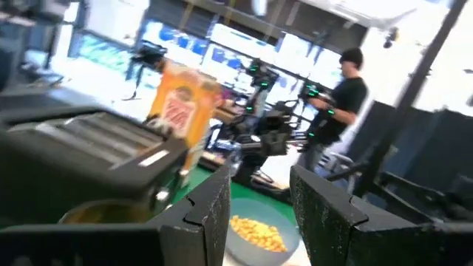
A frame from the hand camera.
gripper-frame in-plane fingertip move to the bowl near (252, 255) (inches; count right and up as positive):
(0.5, -11.5)
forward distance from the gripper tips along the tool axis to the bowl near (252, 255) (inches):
9.1
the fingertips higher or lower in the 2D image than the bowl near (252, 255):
higher
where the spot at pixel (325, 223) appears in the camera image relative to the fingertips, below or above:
below
